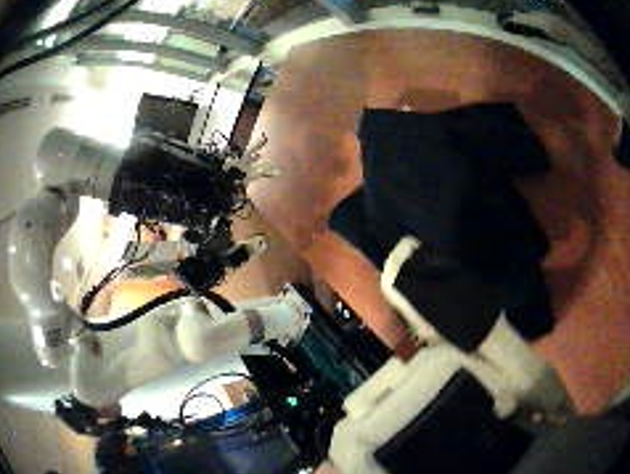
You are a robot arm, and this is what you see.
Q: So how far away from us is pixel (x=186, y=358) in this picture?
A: I'd say 33 centimetres.
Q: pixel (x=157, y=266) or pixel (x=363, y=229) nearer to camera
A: I'd say pixel (x=363, y=229).
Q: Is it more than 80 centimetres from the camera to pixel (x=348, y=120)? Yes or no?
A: No.
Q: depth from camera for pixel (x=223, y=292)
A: I'd estimate 275 centimetres.
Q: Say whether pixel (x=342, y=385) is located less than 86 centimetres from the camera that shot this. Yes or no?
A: Yes.
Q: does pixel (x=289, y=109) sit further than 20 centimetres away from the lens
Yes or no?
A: Yes.
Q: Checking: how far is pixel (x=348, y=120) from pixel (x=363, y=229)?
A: I'd say 25 centimetres.
